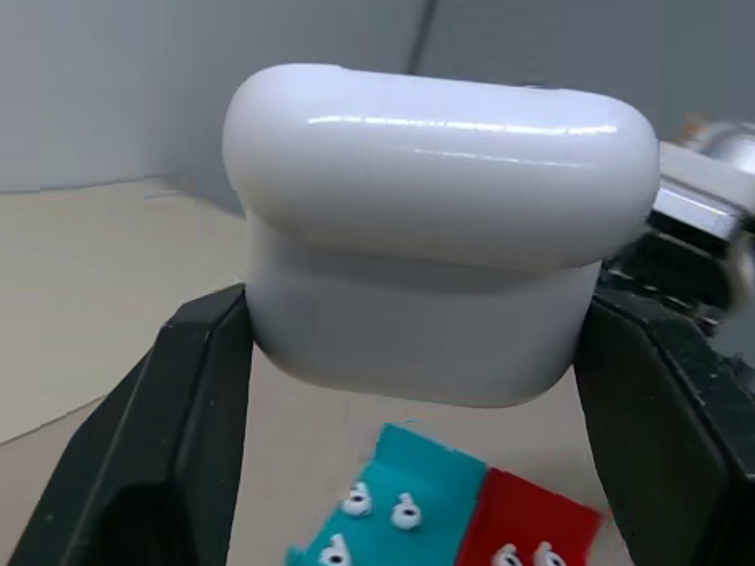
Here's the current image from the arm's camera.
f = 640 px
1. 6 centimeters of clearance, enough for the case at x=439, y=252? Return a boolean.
True
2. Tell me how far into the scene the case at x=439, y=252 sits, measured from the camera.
7.9 centimeters.
